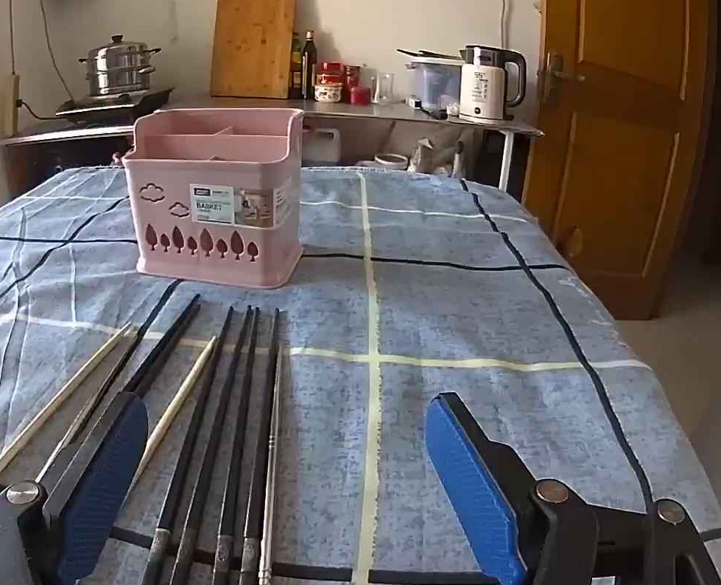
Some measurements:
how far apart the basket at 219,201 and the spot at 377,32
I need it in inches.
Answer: ~58.4 inches
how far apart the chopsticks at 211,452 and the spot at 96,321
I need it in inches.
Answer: ~6.4 inches
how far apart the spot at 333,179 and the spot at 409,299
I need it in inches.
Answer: ~13.6 inches
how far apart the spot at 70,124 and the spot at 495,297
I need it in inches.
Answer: ~58.9 inches
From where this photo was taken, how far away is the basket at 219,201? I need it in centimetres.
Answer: ~34.4 centimetres
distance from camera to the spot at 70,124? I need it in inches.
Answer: ~48.6 inches
